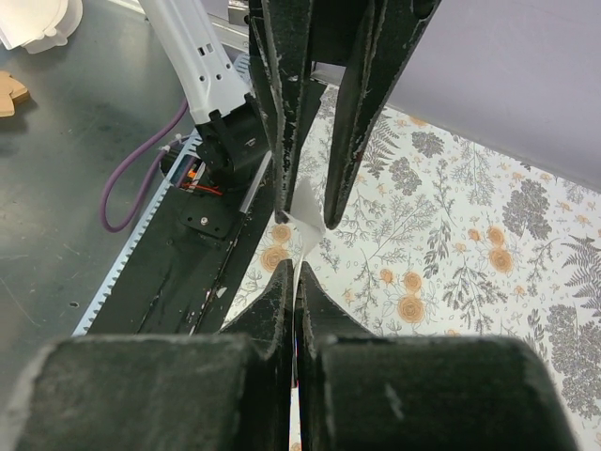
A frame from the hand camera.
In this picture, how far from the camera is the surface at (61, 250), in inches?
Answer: 18.2 in.
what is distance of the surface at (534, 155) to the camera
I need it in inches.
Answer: Maybe 27.5 in.
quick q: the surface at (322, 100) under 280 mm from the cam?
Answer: No
